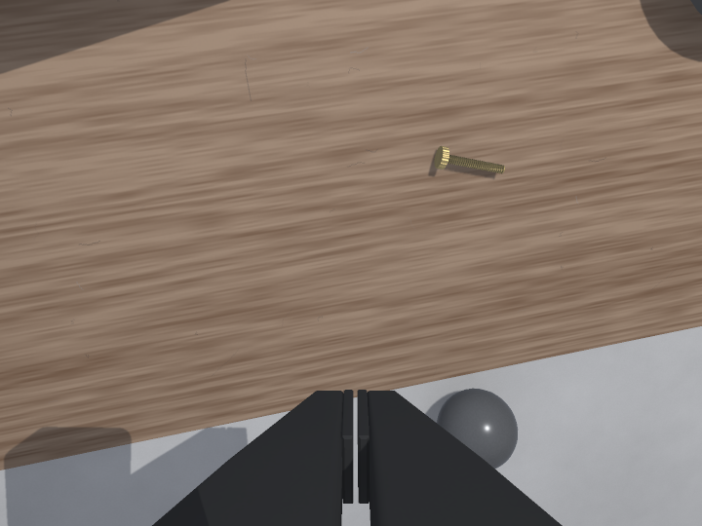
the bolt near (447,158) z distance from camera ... 0.220 m
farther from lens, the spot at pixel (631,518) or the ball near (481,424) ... the spot at pixel (631,518)
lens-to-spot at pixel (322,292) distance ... 0.242 m
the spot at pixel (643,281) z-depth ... 0.270 m
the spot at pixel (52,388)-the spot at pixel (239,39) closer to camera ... the spot at pixel (239,39)
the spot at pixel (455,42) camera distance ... 0.213 m
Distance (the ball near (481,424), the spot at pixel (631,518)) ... 0.174 m
